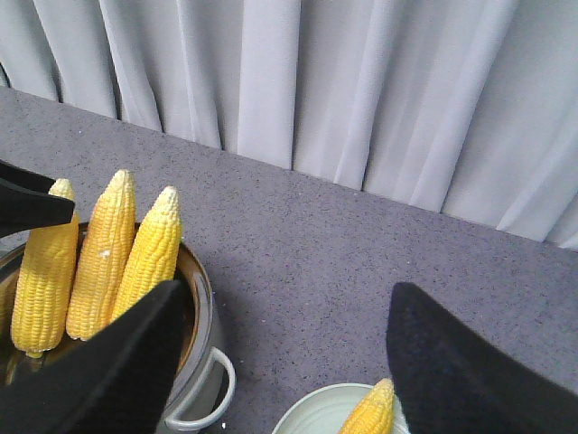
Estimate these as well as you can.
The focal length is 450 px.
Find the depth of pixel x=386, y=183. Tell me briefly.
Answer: The depth of pixel x=386, y=183 is 72.2 centimeters.
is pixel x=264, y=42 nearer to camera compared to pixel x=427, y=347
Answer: No.
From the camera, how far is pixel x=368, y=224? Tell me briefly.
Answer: By my estimate, pixel x=368, y=224 is 68.7 centimeters from the camera.
